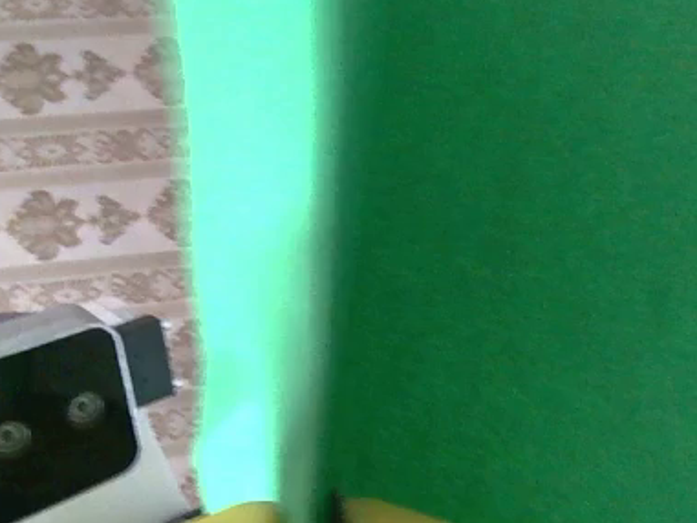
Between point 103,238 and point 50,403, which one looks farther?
point 103,238

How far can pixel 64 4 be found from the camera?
0.664 meters

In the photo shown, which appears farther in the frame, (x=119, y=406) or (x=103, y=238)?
(x=103, y=238)

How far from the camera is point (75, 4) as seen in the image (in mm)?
666

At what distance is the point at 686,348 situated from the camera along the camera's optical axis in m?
0.121

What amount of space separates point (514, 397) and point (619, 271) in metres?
0.028

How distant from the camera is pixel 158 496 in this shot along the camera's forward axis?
193mm

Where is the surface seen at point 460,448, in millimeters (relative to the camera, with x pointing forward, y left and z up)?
(112, -17, -29)

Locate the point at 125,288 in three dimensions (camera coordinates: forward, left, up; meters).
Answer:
(0.692, 0.220, -0.026)

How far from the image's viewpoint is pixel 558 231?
0.404 ft

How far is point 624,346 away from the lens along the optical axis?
120mm

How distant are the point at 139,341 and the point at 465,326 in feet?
0.313

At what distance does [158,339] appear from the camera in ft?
0.601

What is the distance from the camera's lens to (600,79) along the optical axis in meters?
0.126

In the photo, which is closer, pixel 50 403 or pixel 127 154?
pixel 50 403

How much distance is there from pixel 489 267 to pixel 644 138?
0.035 meters

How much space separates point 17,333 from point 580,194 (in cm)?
13.0
